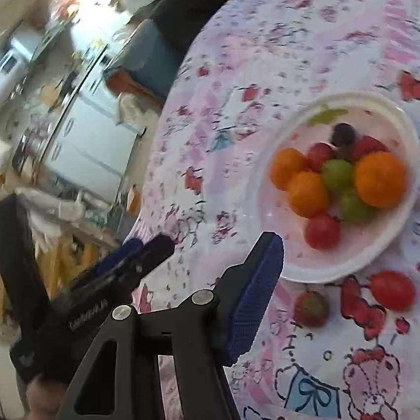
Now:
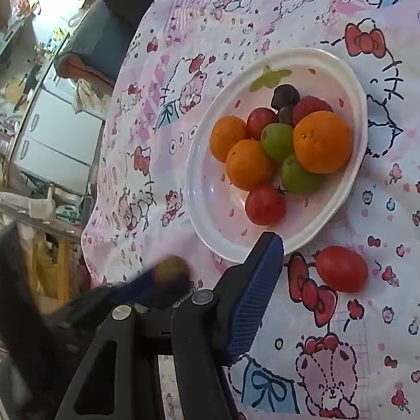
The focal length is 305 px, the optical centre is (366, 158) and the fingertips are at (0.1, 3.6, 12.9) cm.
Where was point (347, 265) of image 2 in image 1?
[396, 287]
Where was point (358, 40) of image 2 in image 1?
[411, 87]
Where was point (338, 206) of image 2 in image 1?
[393, 236]
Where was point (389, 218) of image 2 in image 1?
out of view
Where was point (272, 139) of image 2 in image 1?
[332, 173]
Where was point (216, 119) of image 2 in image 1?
[274, 149]
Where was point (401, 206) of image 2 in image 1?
out of view
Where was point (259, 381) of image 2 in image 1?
[306, 388]
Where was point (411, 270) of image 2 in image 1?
out of view
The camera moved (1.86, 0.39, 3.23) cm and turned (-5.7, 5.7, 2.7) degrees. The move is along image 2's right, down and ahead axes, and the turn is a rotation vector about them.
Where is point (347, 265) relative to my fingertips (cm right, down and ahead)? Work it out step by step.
Same point in image 1: (396, 287)
Lens distortion: too large to triangulate
Depth ~ 18.2 cm
Right of the camera ~ -1.2 cm
Down from the camera ~ 6.7 cm
From the fingertips = (right, down, depth) - fingertips = (-1.2, 6.7, 18.2) - (0.1, 3.6, 12.9) = (-1.3, 3.1, 5.3) cm
Between the fingers? no
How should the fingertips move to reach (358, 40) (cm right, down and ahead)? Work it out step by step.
Same point in image 1: (411, 87)
Lens distortion: too large to triangulate
Depth ~ 25.5 cm
Right of the camera ~ -0.7 cm
Down from the camera ~ -10.4 cm
From the fingertips = (right, down, depth) - fingertips = (-0.7, -10.4, 25.5) - (0.1, 3.6, 12.9) = (-0.8, -14.0, 12.6) cm
Between the fingers? no
